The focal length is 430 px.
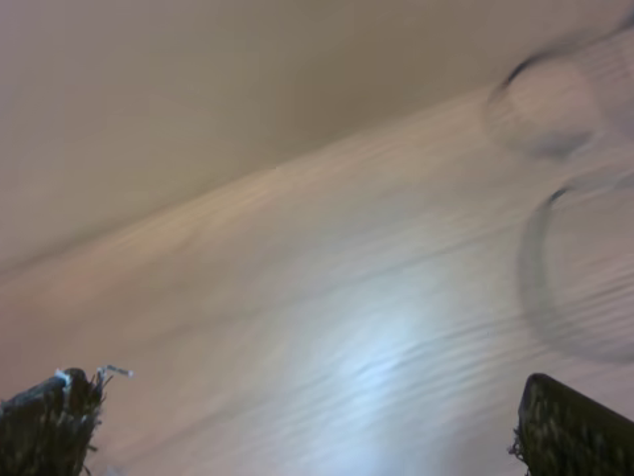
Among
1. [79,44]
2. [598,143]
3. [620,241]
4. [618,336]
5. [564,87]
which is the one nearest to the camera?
[79,44]

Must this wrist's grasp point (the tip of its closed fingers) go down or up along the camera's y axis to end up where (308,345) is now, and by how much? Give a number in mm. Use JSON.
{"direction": "down", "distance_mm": 78}

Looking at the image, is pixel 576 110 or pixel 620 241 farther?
pixel 576 110

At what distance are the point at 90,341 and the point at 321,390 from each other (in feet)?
0.94

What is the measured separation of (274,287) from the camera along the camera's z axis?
1.566ft

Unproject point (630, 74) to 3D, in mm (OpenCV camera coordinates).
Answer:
(342, -178, 463)

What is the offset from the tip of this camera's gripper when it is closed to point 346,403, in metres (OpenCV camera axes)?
(0.030, 0.128, 0.326)

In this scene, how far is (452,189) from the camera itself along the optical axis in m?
0.47

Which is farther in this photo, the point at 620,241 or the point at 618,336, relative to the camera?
the point at 620,241

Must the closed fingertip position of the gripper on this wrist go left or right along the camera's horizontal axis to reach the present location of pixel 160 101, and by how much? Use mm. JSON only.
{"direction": "left", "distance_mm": 143}

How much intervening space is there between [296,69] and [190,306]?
0.28 m

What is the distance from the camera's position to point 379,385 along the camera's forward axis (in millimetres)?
419

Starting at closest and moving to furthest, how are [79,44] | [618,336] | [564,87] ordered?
1. [79,44]
2. [618,336]
3. [564,87]

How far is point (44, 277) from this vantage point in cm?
55.5

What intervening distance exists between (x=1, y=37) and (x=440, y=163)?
0.41 m

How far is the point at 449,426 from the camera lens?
15.52 inches

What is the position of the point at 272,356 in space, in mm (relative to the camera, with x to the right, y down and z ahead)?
(-47, 125, 453)

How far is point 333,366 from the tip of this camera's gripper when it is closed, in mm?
354

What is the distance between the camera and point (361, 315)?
1.461 feet

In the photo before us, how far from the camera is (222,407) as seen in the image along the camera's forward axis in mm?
447

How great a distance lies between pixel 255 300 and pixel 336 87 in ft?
0.80

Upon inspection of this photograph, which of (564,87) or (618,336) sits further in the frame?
(564,87)

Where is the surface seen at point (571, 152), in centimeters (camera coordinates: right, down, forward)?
(26.9, -9.0, 45.0)

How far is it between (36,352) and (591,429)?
605mm

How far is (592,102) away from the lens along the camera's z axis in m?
0.46

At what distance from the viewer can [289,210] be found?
1.653ft

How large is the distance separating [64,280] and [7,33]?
0.34 metres
